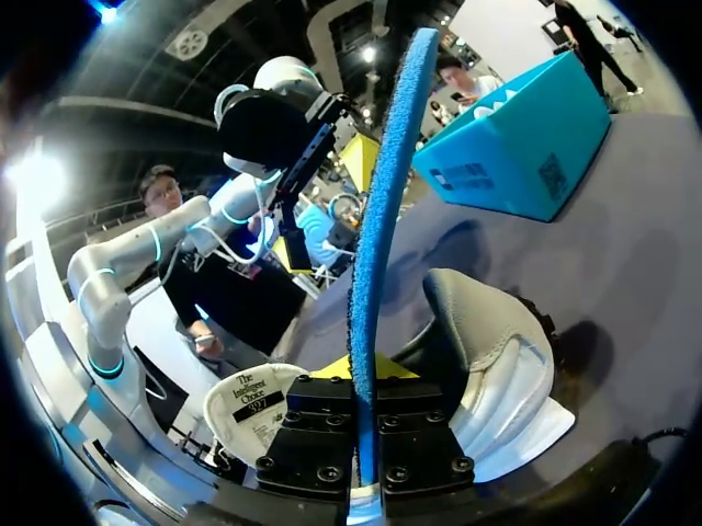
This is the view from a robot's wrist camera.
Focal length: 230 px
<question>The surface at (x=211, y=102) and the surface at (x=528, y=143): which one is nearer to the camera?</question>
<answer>The surface at (x=528, y=143)</answer>
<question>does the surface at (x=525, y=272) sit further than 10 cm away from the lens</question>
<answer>Yes</answer>
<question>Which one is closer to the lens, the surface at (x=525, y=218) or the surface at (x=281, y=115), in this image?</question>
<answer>The surface at (x=281, y=115)</answer>
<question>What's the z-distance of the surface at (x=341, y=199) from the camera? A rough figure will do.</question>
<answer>314 cm</answer>
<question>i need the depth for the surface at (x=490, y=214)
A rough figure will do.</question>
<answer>33 cm</answer>
